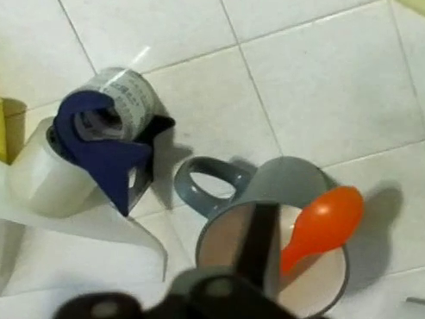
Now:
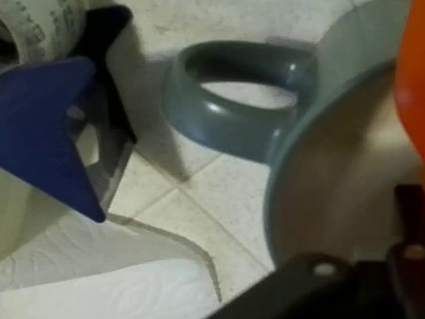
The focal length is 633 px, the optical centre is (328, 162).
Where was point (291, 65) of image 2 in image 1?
[239, 176]
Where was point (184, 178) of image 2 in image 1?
[169, 207]
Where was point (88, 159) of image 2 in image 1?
[129, 184]
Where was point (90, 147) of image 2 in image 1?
[132, 178]
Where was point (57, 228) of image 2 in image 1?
[96, 210]
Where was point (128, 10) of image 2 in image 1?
[173, 121]
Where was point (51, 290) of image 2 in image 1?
[74, 241]
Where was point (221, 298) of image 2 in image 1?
[164, 279]
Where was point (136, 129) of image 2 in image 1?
[155, 175]
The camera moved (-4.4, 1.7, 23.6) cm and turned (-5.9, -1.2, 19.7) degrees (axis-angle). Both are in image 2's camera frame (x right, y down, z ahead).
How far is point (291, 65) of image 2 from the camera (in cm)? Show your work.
In image 1: (239, 176)
Lens distortion: small
With the camera's turn undone = (239, 176) rotated by (5.9, 1.2, -19.7) degrees = (251, 139)
Parallax in y = 139 - 65 = 74 px
Pixels from centre = 139 - 162 = -23 px
Depth = (focal length * move down - pixels from centre * move ahead) / parallax = (633 * 1.7 - (-23) * 23.6) / 74 = (1076.1 - (-542.8)) / 74 = 1618.9 / 74 = 21.9 cm
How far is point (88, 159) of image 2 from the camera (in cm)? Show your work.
In image 1: (129, 184)
Lens distortion: small
With the camera's turn undone = (129, 184) rotated by (5.9, 1.2, -19.7) degrees = (152, 183)
Parallax in x = 152 - 88 = 64 px
Pixels from centre = 152 - 328 = -176 px
Depth = (focal length * move right - pixels from centre * move ahead) / parallax = (633 * (-4.4) - (-176) * 23.6) / 64 = (-2785.2 - (-4153.6)) / 64 = 1368.4 / 64 = 21.4 cm
